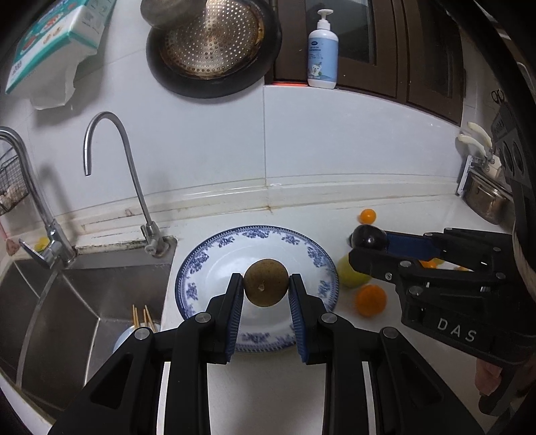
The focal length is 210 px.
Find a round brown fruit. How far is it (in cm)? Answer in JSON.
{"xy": [265, 283], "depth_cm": 10.9}
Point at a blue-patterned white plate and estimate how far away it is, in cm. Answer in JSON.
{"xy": [302, 249], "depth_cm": 31.2}
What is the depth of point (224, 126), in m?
0.332
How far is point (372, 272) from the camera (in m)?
0.120
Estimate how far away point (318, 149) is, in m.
0.387
